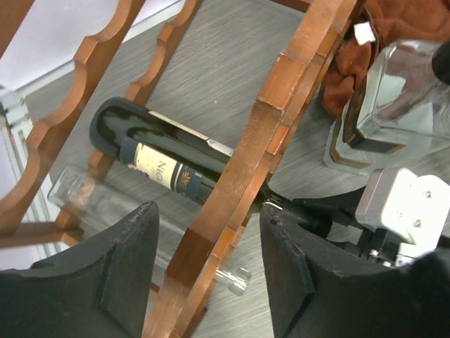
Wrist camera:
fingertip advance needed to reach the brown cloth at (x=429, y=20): 272 millimeters
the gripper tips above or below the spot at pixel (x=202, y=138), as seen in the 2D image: below
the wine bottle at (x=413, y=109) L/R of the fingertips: right
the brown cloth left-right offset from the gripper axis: right 252 millimeters
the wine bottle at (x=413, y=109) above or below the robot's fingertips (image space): above
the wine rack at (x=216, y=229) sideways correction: right 4 millimeters
